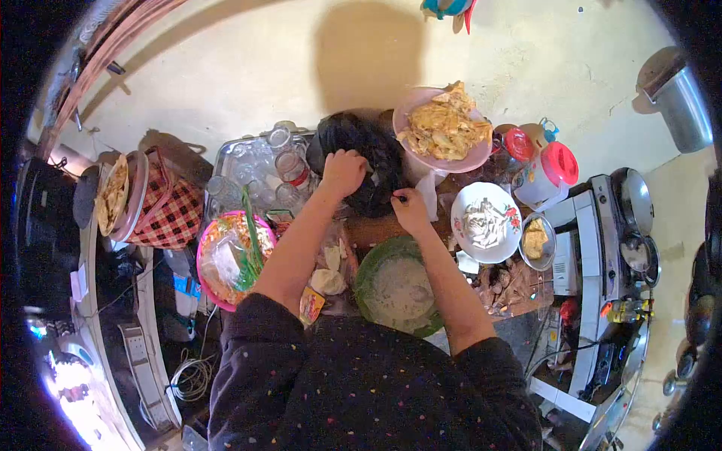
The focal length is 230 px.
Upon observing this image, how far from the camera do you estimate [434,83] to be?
1.527 feet

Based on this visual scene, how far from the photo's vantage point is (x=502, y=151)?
595 millimetres

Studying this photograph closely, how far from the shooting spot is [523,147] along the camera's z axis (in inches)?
21.40

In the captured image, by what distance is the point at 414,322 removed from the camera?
0.528 m

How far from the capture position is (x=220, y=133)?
61.4 centimetres

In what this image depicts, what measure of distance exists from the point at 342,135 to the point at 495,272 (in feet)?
1.832

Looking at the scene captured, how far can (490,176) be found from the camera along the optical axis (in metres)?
0.639

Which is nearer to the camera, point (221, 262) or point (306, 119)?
point (221, 262)

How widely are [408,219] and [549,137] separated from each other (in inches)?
21.16

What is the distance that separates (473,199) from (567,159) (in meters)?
0.306

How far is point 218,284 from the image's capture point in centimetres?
47.8

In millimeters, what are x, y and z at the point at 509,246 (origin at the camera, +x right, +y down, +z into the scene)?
(363, 52, 525)

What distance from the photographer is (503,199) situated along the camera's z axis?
558 millimetres

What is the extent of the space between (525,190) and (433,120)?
0.388m

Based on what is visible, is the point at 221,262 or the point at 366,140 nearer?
the point at 221,262

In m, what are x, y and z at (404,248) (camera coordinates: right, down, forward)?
(0.088, 0.056, 0.590)

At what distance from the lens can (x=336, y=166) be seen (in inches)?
17.73

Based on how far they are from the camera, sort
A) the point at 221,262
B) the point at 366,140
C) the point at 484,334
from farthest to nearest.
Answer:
the point at 366,140 → the point at 221,262 → the point at 484,334

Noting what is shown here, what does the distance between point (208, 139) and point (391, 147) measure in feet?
2.097

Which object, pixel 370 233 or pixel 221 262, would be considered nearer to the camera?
pixel 221 262

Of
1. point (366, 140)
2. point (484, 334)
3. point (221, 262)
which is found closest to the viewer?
point (484, 334)

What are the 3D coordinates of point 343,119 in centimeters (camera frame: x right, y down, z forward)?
(-7.0, -27.6, 54.6)

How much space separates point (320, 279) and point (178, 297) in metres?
1.061
